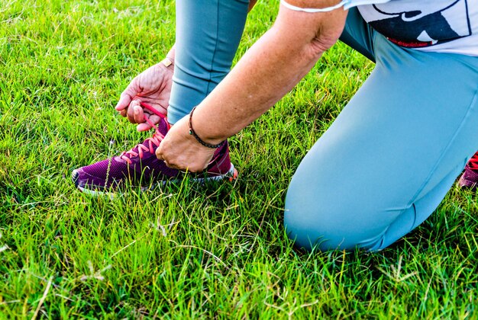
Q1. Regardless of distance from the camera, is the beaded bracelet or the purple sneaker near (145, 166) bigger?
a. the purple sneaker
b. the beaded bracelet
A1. a

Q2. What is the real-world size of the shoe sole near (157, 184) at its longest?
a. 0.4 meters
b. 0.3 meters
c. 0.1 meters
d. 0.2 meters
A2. b

